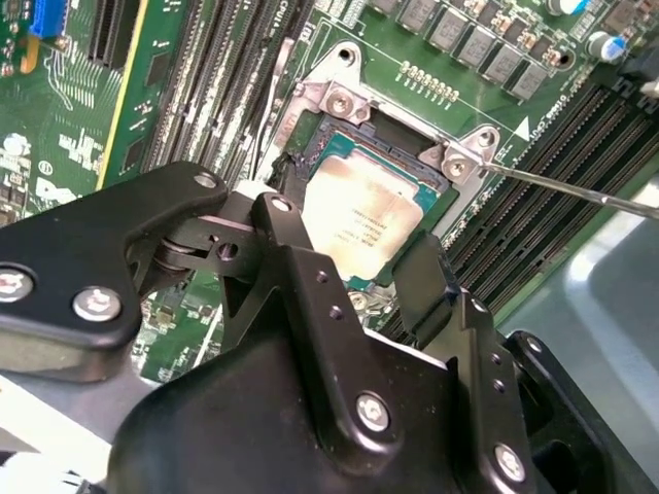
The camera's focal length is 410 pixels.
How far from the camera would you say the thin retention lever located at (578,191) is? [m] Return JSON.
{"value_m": 0.106}
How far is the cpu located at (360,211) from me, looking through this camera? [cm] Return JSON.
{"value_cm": 15.0}
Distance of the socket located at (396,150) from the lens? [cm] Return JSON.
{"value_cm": 14.5}
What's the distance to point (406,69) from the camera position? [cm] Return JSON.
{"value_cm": 13.1}
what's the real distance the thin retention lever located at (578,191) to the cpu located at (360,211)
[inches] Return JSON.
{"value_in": 2.7}
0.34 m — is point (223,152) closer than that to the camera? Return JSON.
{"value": true}
